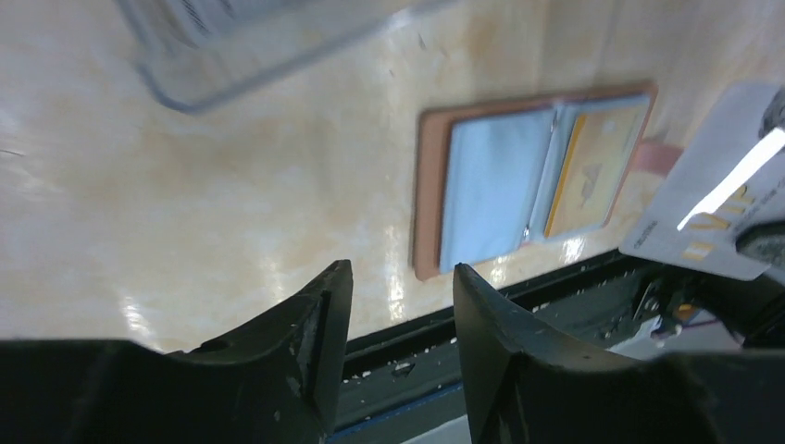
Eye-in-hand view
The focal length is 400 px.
Query: If the robot was trying to centre the yellow credit card at column 606, row 129, did its aim overshoot to the left?
1: no 2: yes
Result: 2
Query: If you slide a card upward over the picture from the bottom, which of the yellow credit card at column 606, row 129 or the pale whitish credit card at column 696, row 247 disappears sooner?
1: the pale whitish credit card 2: the yellow credit card
Result: 1
